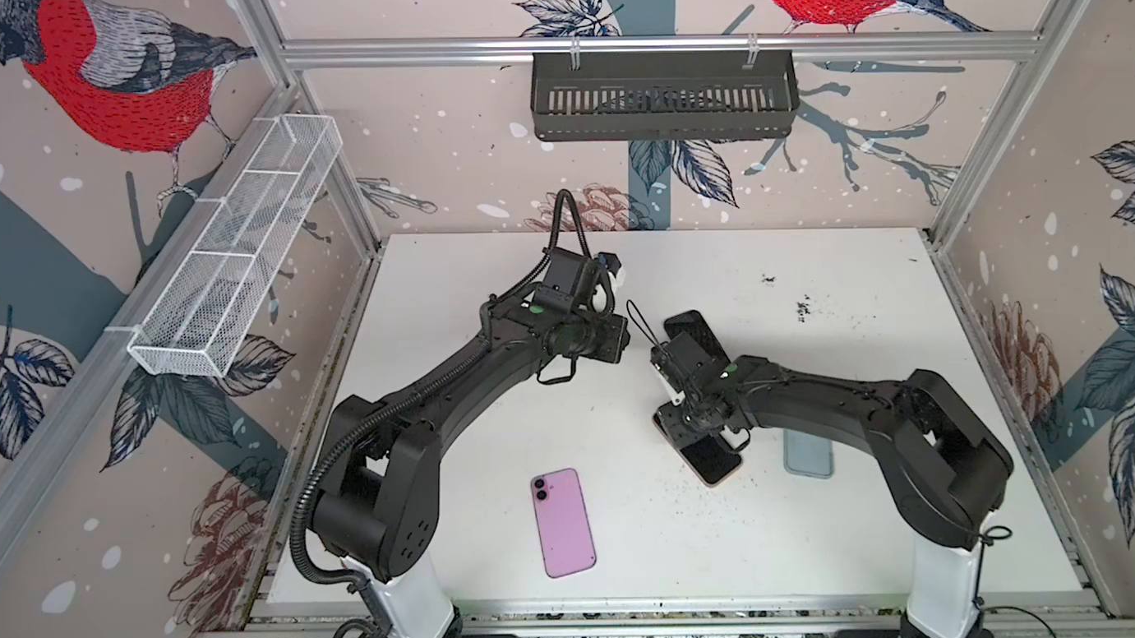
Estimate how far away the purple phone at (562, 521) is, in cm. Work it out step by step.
Actual size ≈ 15.2 cm
Edge pixels: (551, 468), (572, 574)
Size in the image = sqrt((572 - 551)^2 + (574 - 468)^2) = 108 px
Focal length ≈ 600 px
Distance from the camera = focal length * actual size / size in the image = 600 * 15.2 / 108 = 84.4 cm
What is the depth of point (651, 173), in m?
1.172
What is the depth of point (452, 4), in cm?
91.7
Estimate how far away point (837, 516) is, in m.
0.876
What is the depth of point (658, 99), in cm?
106.2
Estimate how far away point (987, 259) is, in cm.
112.0
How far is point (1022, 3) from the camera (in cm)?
90.4
